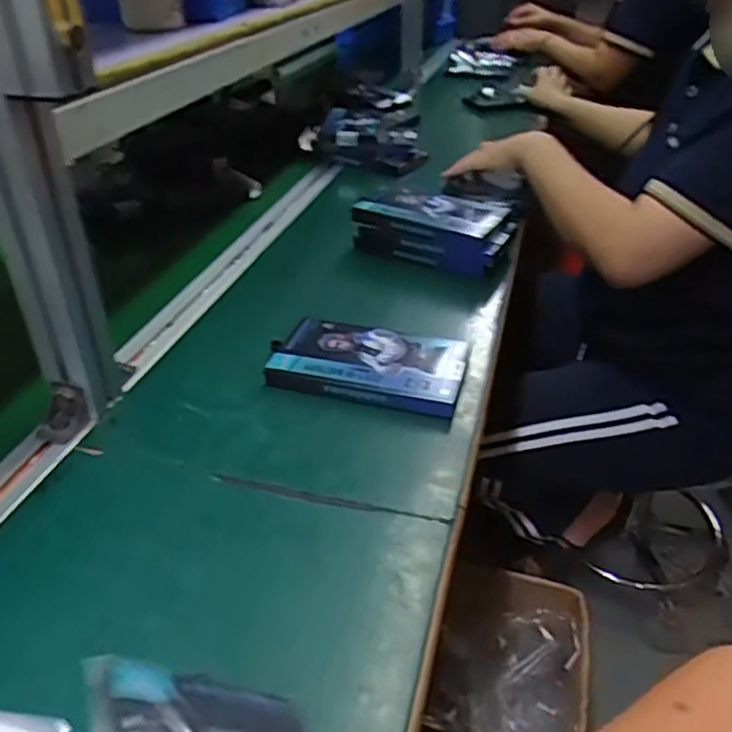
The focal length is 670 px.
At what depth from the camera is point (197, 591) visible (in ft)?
1.32

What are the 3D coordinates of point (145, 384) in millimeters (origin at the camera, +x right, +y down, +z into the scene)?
(-192, 16, 582)

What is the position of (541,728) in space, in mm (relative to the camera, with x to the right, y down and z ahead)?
(213, 438, 807)

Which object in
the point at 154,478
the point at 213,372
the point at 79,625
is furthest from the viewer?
the point at 213,372

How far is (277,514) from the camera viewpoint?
0.46 m

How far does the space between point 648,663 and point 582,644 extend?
46.0cm

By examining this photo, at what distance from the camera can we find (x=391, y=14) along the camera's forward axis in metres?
1.49

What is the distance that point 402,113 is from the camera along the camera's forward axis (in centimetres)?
127.9

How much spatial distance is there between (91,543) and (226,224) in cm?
60.4

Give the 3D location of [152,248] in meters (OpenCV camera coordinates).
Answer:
(-0.290, -0.159, 0.908)

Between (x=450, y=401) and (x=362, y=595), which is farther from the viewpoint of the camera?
(x=450, y=401)

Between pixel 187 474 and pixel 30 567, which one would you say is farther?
pixel 187 474

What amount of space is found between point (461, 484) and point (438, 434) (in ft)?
0.22

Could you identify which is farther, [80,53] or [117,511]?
[117,511]

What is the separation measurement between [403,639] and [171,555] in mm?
157

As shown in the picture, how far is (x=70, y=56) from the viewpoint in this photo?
1.279ft

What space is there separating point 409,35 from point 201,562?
1.38 m

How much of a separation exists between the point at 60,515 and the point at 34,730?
0.16 metres

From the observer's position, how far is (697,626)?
3.738 feet

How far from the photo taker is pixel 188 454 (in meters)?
0.51

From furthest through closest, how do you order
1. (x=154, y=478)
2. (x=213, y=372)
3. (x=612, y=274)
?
(x=612, y=274) → (x=213, y=372) → (x=154, y=478)

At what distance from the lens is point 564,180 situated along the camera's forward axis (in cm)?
83.2

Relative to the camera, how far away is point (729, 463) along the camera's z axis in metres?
0.91
